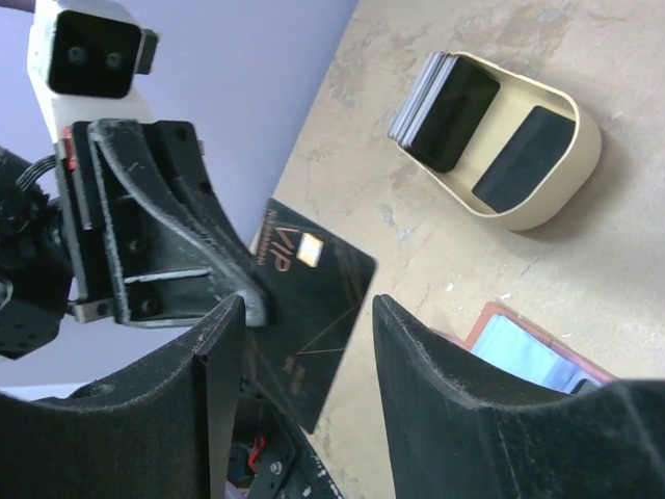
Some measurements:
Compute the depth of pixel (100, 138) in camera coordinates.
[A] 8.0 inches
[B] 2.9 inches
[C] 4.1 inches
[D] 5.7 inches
[A] 8.0 inches
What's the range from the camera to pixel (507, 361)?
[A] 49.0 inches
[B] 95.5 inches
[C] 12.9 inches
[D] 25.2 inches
[C] 12.9 inches
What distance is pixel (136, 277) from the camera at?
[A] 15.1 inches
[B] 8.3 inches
[B] 8.3 inches
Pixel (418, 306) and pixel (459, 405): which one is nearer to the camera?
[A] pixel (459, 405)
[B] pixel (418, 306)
[A] pixel (459, 405)
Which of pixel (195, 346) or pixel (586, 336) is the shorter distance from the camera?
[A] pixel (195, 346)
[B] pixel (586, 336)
[A] pixel (195, 346)
